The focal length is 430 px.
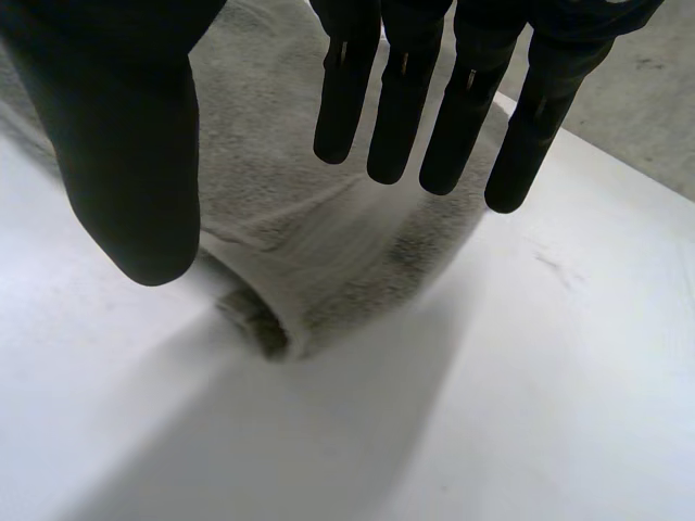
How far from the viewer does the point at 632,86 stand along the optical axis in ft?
1.692
